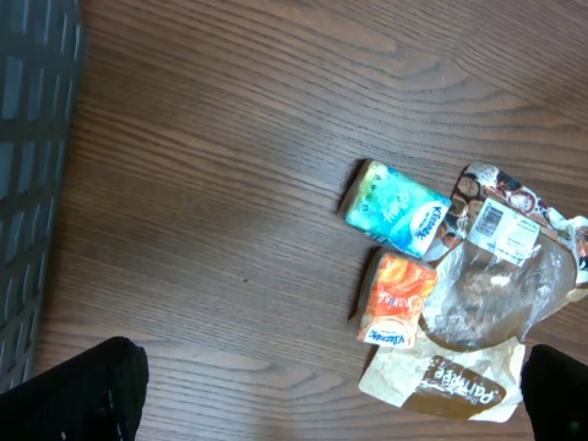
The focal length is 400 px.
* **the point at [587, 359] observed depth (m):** 0.378
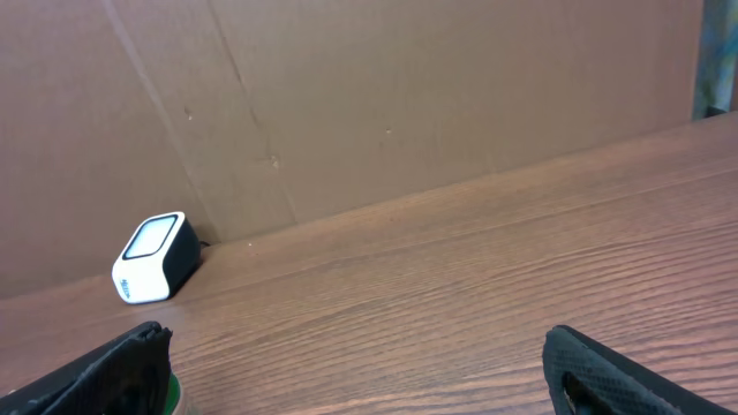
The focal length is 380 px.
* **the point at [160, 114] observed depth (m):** 0.581
